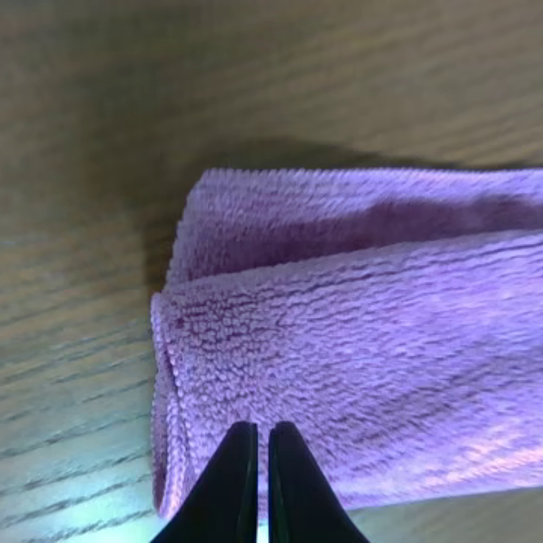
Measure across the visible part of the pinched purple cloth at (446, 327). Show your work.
Real size ≈ 12.3 cm
Edge pixels: (441, 171), (452, 493)
Size in the image = √((452 - 441)² + (493 - 171)²) = 322 px
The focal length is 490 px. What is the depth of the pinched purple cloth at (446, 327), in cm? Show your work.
Distance = focal length × real size / size in the image = 490 × 12.3 / 322 = 18.7 cm
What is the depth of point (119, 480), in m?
0.167
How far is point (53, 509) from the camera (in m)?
0.164
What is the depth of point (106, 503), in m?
0.167
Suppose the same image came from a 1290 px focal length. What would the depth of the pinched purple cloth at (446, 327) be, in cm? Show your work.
Distance = focal length × real size / size in the image = 1290 × 12.3 / 322 = 49.3 cm
